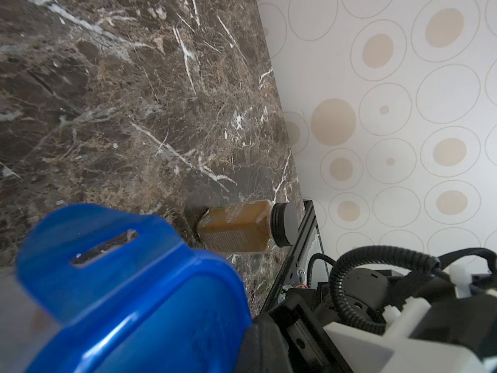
distance, fingertips to the dark lid at column 284, row 224 (inches) = 6.1
